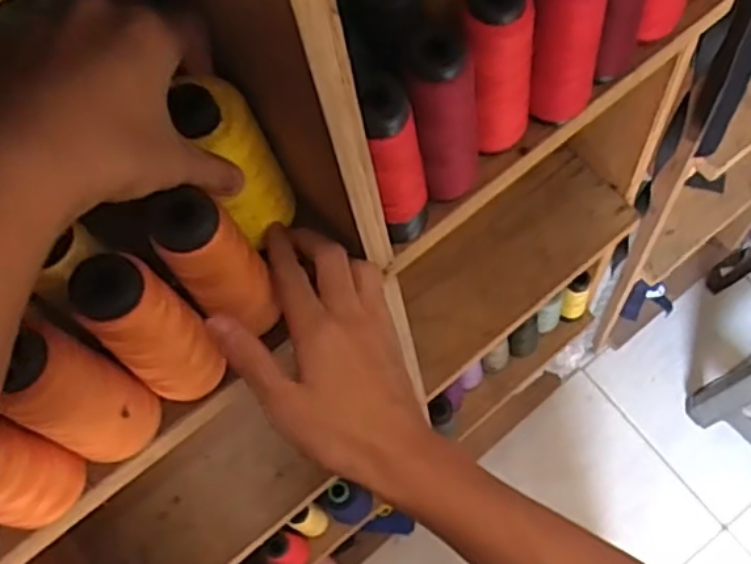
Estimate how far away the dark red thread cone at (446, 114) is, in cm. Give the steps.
Endpoints: (433, 27), (455, 200)
True span: about 9.8 cm
Apparent span = sqrt((455 - 433)^2 + (200 - 27)^2) = 174 px
Focal length: about 740 px
Distance = focal length * true span / apparent span = 740 * 9.8 / 174 = 41.7 cm
